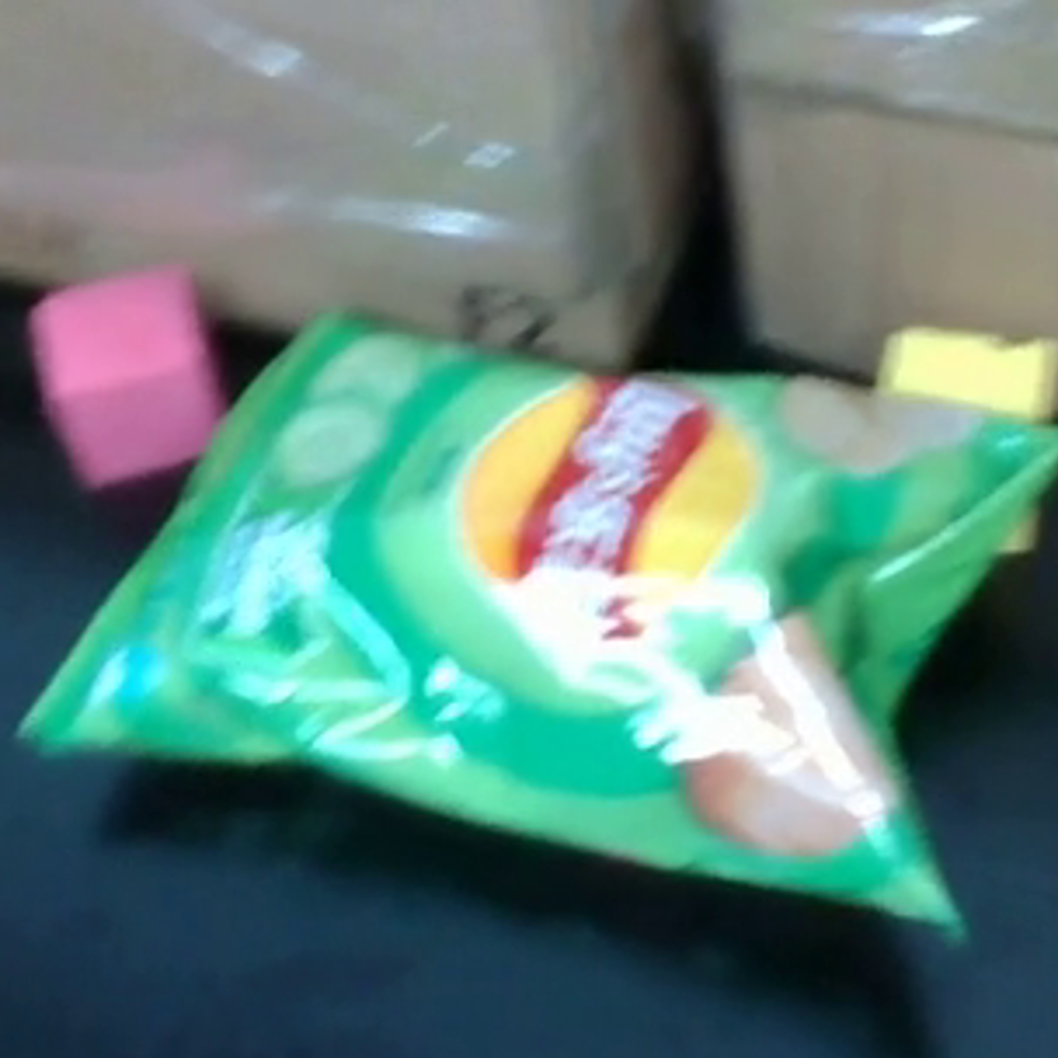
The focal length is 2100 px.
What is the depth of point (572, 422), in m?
0.446
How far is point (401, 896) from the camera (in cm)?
45.9
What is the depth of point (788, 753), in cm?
40.5
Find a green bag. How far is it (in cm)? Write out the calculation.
Position in the image: (617, 617)
Opposite edges: (505, 826), (593, 378)
Span in the image = sqrt((593 - 505)^2 + (826 - 378)^2) = 457 px
Physical span ≈ 9.7 cm
Depth = focal length * physical span / span in the image = 2100 * 9.7 / 457 = 44.6 cm
